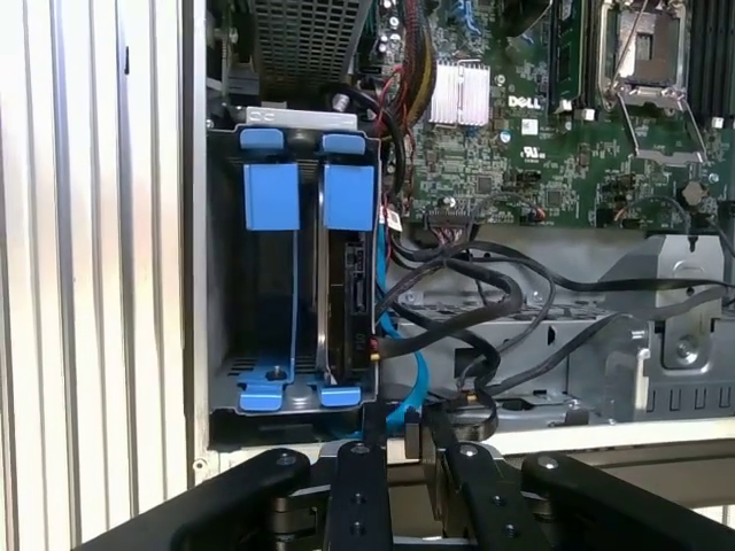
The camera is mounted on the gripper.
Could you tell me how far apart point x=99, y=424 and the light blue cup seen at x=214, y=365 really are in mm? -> No light blue cup in this image
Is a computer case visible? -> Yes
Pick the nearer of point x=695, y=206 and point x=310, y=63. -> Point x=310, y=63
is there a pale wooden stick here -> No
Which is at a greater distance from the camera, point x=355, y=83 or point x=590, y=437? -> Point x=355, y=83
